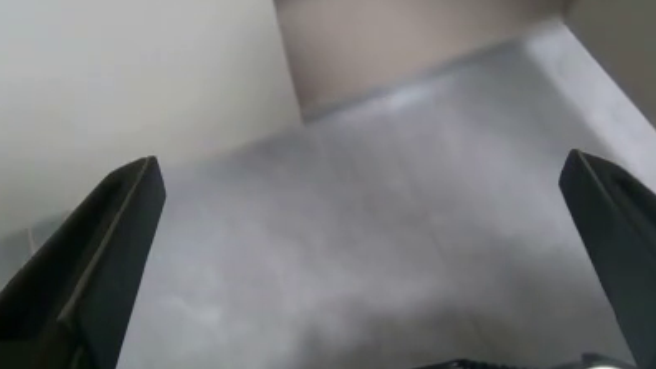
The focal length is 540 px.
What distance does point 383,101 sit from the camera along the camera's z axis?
2.688 ft

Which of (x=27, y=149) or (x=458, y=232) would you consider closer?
(x=27, y=149)

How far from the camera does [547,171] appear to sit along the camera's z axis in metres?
0.781

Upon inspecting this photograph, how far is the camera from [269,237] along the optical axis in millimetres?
765

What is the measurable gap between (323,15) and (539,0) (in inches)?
11.32

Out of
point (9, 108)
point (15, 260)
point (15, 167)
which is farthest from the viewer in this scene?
point (15, 260)

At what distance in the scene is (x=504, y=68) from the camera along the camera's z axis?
829mm

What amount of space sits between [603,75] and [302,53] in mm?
461

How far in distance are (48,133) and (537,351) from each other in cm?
63.9

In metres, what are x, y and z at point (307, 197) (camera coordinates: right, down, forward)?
(-0.030, 0.019, 0.779)

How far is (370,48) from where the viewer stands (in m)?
0.718

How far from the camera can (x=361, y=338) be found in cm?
72.1

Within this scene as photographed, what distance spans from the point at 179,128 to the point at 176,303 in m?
0.270

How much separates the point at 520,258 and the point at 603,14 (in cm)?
32.9

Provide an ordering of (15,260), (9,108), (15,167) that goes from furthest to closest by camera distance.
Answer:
(15,260), (15,167), (9,108)

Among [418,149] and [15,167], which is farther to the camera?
[418,149]

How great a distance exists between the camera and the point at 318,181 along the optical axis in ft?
2.579

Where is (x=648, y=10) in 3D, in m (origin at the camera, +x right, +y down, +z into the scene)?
(0.352, -0.191, 0.596)

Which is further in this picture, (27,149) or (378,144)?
(378,144)

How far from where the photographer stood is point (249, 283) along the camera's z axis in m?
0.746

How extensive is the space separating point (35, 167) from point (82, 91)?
5.40 inches

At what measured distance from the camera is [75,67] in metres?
0.437

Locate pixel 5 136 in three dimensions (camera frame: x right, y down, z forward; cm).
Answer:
(-28.9, -4.3, 48.2)
